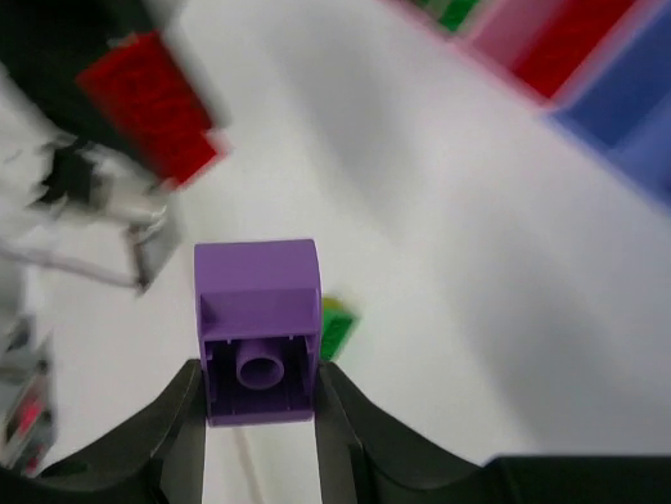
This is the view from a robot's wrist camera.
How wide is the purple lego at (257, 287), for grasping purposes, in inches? 1.2 inches
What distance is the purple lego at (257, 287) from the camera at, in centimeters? 12.6 centimeters
